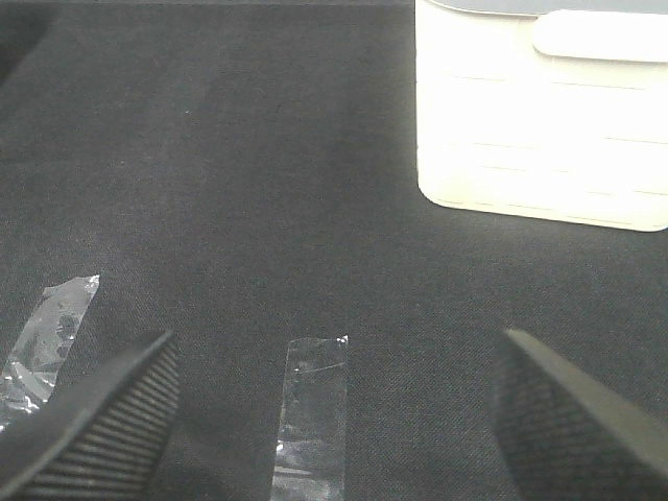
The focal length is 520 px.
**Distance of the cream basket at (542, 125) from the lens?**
369 millimeters or so.

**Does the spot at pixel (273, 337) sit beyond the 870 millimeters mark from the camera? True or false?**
False

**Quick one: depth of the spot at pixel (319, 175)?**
The depth is 502 millimeters.

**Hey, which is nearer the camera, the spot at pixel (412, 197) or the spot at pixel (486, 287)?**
The spot at pixel (486, 287) sits closer.

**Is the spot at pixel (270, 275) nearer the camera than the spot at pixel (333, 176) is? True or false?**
True

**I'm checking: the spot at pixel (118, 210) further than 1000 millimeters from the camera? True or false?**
False

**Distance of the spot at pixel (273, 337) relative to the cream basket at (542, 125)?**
approx 247 millimeters

